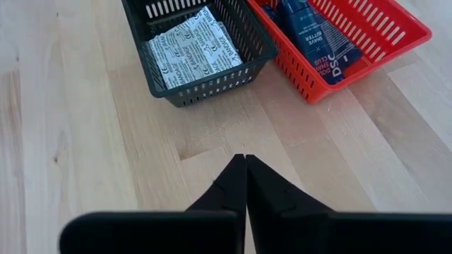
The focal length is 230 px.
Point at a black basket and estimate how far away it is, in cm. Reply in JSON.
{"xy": [154, 15], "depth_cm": 27.3}
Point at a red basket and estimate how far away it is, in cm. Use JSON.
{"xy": [377, 24], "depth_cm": 22.5}
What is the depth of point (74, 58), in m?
0.265
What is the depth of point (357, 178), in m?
0.203
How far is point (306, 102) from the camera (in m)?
0.232
